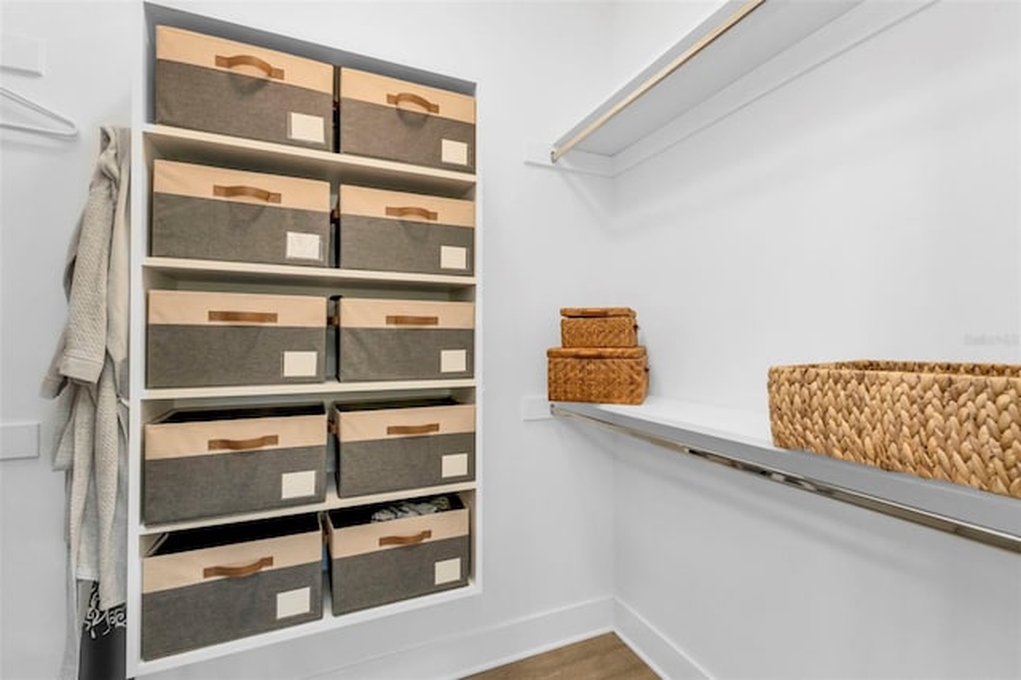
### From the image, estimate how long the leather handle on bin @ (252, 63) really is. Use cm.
14.0 cm

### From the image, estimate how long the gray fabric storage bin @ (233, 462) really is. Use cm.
37.5 cm

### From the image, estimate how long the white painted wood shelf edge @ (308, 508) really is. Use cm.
72.9 cm

